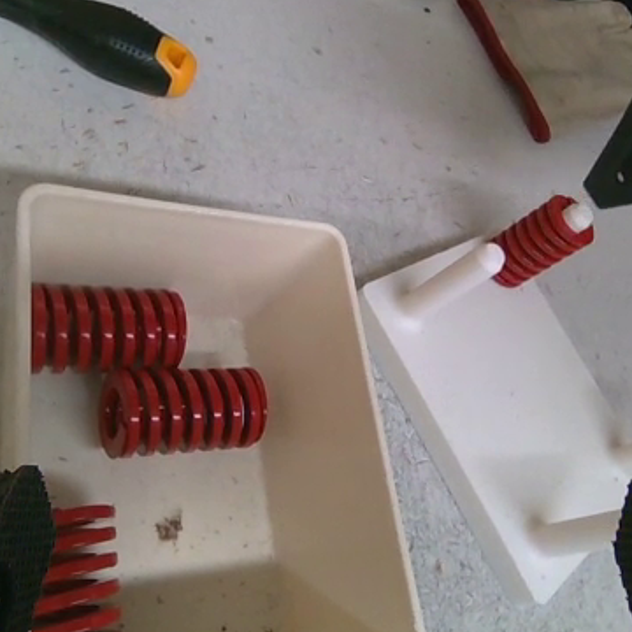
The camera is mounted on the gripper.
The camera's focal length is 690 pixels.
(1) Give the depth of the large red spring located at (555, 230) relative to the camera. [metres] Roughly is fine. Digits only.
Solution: 0.34
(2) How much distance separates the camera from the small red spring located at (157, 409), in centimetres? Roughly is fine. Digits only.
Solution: 22
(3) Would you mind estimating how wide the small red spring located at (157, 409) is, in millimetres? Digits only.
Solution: 28
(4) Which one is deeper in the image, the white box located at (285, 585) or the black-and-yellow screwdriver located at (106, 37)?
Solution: black-and-yellow screwdriver
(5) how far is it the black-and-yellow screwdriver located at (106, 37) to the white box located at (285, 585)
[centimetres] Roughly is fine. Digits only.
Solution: 23
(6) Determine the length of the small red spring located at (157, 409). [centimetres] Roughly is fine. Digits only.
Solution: 6
